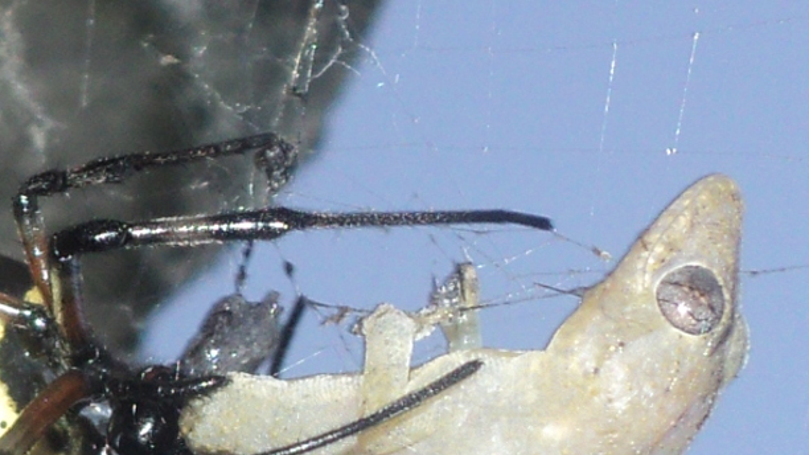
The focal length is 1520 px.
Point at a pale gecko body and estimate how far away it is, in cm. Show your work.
Pixel: (530, 394)
Endpoints: (197, 454), (740, 319)
Apparent span = sqrt((740 - 197)**2 + (454 - 319)**2) = 560 px
Physical span ~ 2.1 cm
Depth = focal length * physical span / apparent span = 1520 * 2.1 / 560 = 5.7 cm
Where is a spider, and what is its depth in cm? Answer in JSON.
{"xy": [89, 425], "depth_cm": 7.9}
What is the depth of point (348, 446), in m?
0.061
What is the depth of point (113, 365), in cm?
7.4
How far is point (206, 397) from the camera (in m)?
0.066
